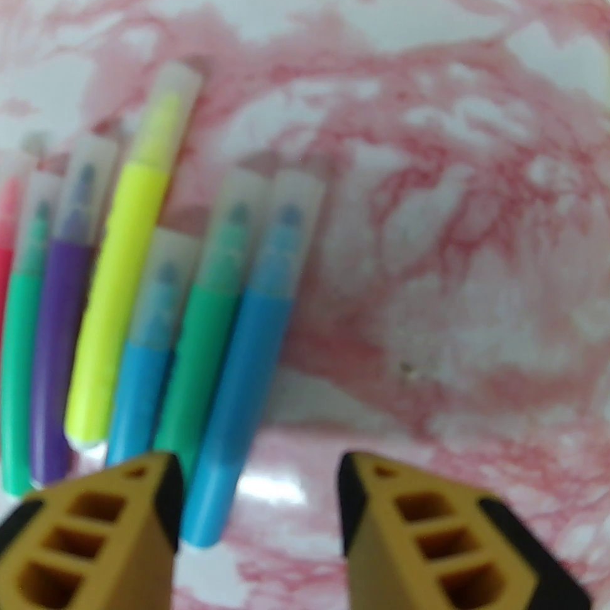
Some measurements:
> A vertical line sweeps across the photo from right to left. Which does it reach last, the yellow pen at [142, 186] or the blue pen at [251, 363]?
The yellow pen
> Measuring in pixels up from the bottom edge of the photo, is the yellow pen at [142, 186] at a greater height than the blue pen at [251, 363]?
Yes
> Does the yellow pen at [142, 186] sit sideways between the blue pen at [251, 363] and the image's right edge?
No
